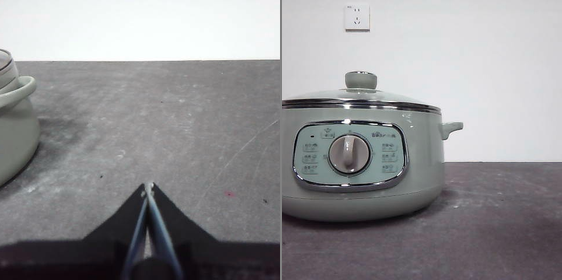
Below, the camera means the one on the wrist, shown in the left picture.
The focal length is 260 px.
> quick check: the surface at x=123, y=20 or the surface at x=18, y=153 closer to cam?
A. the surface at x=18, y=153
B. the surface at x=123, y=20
A. the surface at x=18, y=153
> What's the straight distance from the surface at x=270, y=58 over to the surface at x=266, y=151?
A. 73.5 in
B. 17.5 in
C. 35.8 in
B. 17.5 in
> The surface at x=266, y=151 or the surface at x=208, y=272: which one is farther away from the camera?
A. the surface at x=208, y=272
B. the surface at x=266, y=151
B. the surface at x=266, y=151
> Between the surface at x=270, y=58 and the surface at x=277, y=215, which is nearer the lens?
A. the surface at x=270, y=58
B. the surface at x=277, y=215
B. the surface at x=277, y=215
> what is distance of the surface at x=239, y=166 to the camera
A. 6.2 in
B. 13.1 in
B. 13.1 in
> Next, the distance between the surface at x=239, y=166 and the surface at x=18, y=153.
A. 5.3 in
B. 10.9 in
B. 10.9 in
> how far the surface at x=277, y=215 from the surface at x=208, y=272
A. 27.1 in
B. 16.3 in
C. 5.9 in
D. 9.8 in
D. 9.8 in
